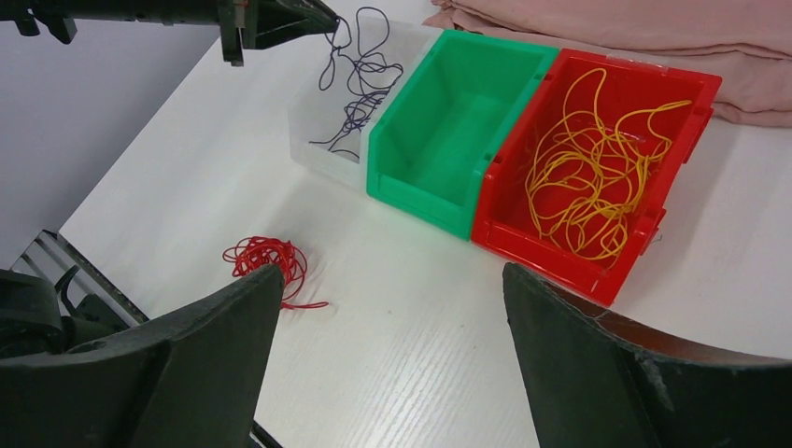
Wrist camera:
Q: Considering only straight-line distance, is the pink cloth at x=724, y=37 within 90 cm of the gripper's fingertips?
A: yep
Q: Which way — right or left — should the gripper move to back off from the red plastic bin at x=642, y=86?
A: left
